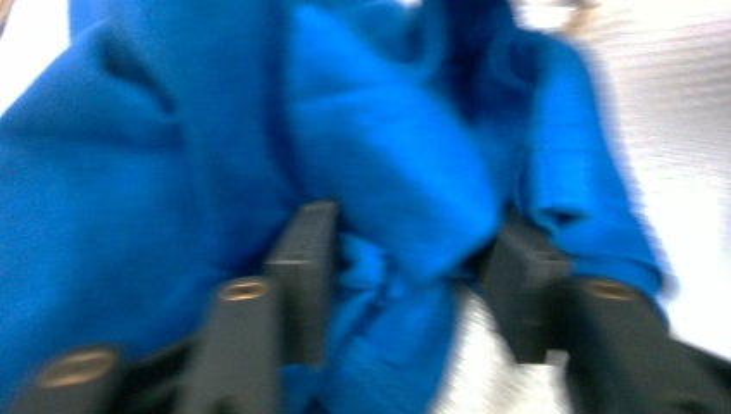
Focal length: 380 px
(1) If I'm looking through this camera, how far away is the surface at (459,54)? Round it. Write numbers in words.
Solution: Four inches.
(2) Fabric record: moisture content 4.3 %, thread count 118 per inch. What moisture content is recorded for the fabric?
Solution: The recorded moisture content is 4.3 %.
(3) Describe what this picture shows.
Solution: A blurry close-up of crumpled blue cloth on a pale surface, with dark gripper fingers reaching in from the bottom edge.
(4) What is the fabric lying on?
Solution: The fabric is lying on a pale, whitish-grey surface.
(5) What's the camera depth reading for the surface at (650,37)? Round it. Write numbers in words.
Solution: Six inches.
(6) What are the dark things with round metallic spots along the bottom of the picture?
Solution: They look like the fingers of the gripper that the camera is mounted on.
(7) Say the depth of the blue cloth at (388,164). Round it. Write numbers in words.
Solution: Three inches.
